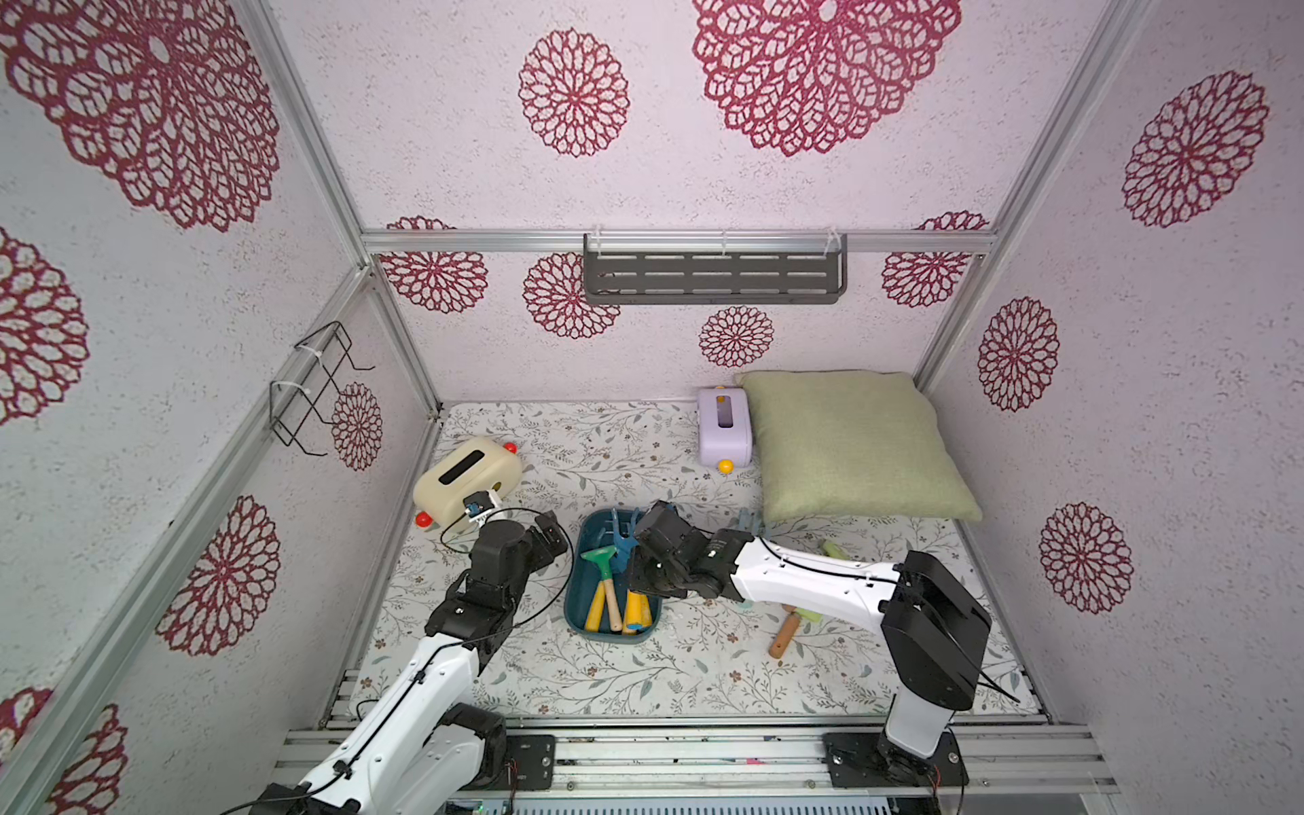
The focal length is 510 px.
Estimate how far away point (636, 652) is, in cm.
86.1
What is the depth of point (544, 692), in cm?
82.3
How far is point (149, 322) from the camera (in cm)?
56.4
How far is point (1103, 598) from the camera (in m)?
0.761
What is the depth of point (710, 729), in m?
0.785
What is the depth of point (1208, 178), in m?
0.614
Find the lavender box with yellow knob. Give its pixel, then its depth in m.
(725, 429), 1.062 m
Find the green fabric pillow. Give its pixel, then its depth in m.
(830, 446), 0.985 m
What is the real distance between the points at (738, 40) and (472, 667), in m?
0.913
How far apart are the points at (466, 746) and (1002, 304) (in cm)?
117.1
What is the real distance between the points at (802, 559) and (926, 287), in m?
0.802
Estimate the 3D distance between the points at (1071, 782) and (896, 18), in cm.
114.0
